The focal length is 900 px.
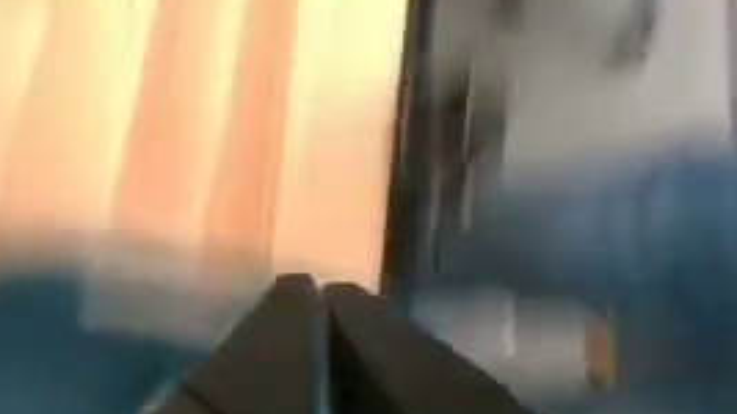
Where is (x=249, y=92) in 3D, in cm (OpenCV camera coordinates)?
(-5.3, -5.0, 38.9)

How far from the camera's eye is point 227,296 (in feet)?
1.210

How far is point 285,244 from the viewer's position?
390mm

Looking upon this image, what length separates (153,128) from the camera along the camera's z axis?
35.8 centimetres

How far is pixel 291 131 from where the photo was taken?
0.401m

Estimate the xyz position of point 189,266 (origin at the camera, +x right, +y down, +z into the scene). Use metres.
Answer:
(-0.074, 0.024, 0.359)

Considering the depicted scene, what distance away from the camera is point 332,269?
1.328 feet

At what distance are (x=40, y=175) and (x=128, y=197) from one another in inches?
1.45

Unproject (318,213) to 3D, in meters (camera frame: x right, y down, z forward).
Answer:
(-0.024, 0.003, 0.404)

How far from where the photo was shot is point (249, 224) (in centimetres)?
38.0

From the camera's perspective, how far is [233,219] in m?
0.376

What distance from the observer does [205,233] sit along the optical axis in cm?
36.6

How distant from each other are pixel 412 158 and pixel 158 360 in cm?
16.2

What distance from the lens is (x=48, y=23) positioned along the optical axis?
1.099ft

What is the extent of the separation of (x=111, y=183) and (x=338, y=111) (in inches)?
4.72
